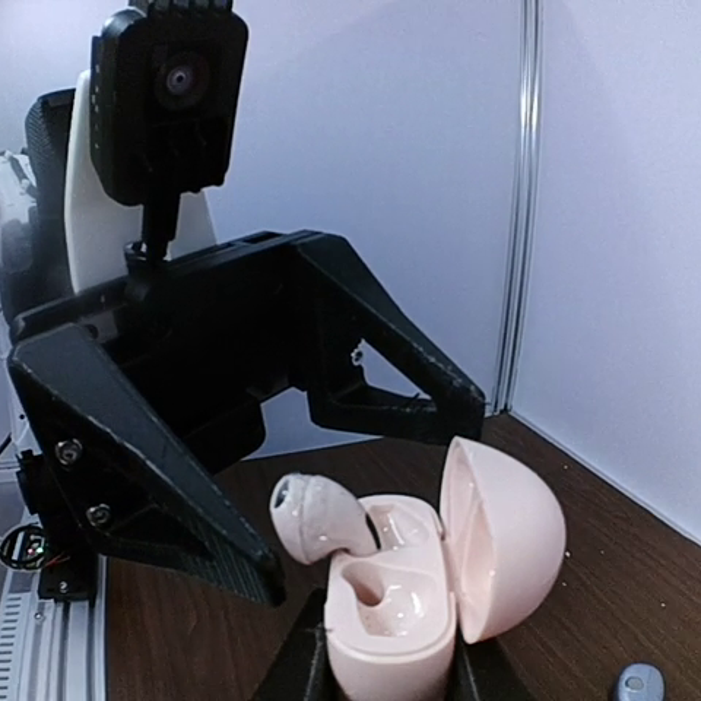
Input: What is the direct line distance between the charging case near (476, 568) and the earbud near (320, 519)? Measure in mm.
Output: 28 millimeters
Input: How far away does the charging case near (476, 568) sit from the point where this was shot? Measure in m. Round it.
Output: 0.07 meters
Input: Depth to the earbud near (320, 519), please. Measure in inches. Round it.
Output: 3 inches
